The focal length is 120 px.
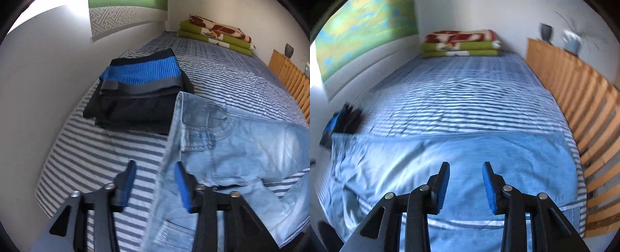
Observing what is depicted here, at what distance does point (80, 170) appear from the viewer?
280mm

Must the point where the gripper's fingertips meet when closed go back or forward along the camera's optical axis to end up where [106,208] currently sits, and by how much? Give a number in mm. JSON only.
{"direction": "back", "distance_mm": 74}

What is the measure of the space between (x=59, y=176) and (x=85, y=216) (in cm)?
34.0

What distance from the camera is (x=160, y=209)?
8.68 inches

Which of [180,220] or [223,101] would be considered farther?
[223,101]

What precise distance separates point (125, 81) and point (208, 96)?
31.9cm

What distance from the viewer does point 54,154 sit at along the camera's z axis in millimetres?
310

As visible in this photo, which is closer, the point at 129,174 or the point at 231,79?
the point at 129,174

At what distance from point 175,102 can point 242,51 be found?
133.8 centimetres

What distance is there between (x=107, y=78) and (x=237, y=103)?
492mm

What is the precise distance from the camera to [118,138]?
1.091 ft

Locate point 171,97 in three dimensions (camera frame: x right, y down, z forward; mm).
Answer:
(40, -78, 274)

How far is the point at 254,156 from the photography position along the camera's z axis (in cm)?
25.6

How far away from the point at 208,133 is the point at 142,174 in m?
0.195

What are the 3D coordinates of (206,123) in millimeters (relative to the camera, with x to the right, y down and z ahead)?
(138, -20, 298)

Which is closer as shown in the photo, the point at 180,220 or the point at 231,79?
the point at 180,220

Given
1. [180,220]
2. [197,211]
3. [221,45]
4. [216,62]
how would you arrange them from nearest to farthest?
[197,211], [180,220], [216,62], [221,45]

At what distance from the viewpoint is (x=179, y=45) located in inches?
32.92

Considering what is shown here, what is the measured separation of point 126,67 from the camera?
0.331 metres

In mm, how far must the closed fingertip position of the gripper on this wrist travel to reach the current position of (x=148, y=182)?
156

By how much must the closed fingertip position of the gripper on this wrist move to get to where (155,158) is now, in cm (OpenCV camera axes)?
(0.4, 3.5, 16.2)

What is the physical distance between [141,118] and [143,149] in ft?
0.272

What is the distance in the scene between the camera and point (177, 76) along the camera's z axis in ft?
0.898

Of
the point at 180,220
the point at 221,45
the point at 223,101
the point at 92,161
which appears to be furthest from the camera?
the point at 221,45

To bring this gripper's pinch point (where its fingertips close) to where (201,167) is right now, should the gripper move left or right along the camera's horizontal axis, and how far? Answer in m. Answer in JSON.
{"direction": "right", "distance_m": 0.107}

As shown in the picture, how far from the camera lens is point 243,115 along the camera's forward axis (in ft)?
1.100

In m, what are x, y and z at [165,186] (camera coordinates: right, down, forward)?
(0.025, 0.126, 0.249)
